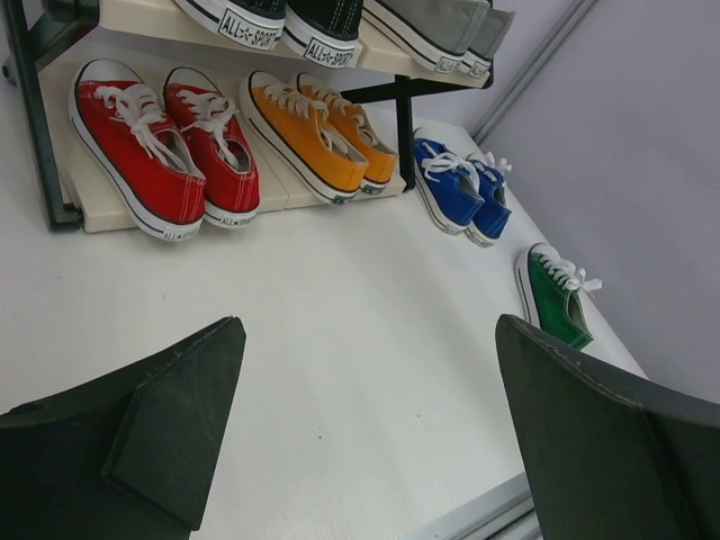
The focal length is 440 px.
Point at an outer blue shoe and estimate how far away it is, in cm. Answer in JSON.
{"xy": [448, 180], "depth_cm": 73.2}
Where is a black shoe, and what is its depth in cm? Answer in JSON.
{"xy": [321, 27], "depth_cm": 31.5}
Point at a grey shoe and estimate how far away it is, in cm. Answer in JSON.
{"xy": [433, 30], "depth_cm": 44.7}
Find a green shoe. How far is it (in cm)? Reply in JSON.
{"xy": [551, 281], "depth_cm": 69.2}
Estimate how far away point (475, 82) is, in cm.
56.7
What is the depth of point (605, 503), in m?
0.080
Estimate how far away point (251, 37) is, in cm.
28.9
